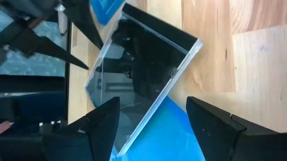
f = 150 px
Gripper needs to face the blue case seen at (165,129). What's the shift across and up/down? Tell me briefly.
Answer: About 1.2 centimeters to the right and 4.3 centimeters down.
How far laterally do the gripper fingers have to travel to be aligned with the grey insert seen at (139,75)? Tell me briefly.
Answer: Probably 1.5 centimeters to the left.
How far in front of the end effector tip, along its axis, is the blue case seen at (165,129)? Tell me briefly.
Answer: That'd be 2.5 centimeters.
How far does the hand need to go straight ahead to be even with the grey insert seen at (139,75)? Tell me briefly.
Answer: The grey insert seen at (139,75): 5.5 centimeters.
